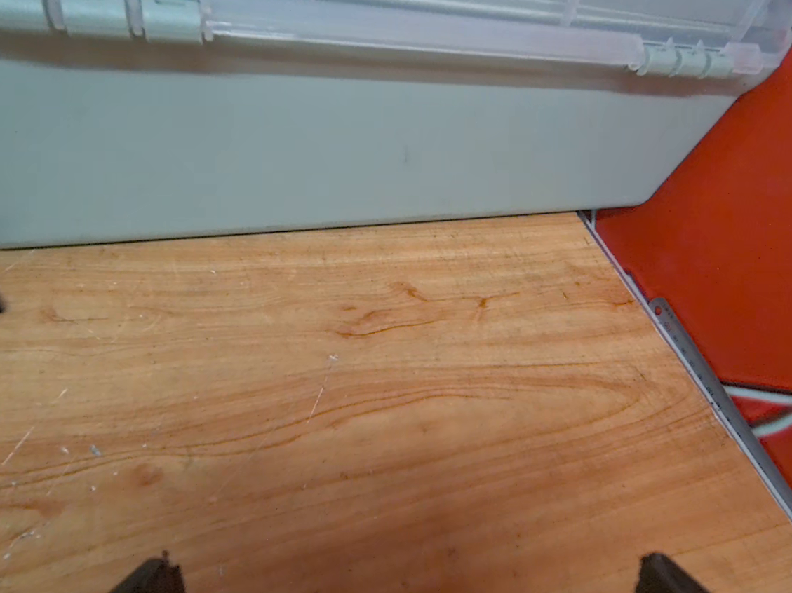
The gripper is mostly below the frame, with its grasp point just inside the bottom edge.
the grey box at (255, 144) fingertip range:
0.17 meters.
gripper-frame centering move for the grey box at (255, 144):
Left by 0.07 meters, up by 0.06 meters.
